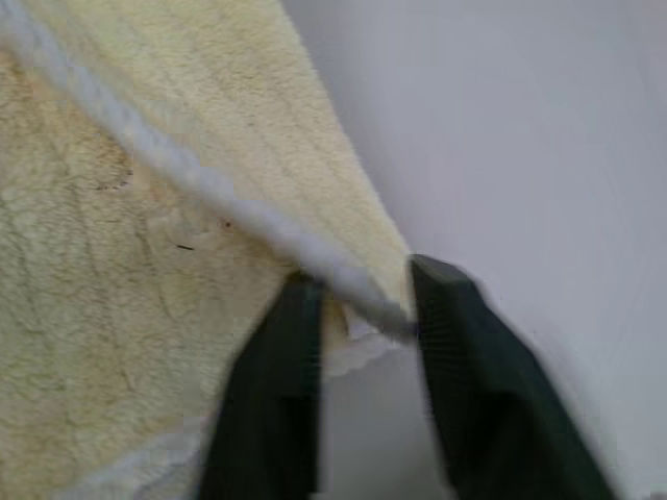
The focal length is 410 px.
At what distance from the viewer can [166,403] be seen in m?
0.082

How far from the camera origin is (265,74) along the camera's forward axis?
0.381 feet

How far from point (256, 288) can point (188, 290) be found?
0.049 feet

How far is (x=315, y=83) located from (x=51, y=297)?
0.090 meters

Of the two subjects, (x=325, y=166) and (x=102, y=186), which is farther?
(x=325, y=166)

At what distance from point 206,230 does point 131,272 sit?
1.8 centimetres

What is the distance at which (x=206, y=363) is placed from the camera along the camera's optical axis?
86mm

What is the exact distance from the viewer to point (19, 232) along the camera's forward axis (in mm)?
80

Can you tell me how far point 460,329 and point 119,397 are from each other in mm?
67

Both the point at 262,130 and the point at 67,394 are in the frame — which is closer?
the point at 67,394

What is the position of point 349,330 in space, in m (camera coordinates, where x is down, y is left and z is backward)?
(0.020, -0.005, -0.100)

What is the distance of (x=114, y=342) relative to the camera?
3.28 inches

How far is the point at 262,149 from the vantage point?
0.109 m

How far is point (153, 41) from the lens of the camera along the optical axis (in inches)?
4.21

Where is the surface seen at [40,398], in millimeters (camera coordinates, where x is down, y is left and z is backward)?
(28, 54, -77)

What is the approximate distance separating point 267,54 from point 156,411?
0.097m

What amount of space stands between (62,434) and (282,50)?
0.361ft

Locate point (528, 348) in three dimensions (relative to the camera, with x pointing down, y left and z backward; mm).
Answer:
(17, -34, -69)

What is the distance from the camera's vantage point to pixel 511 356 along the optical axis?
66 mm

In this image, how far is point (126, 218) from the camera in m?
0.087
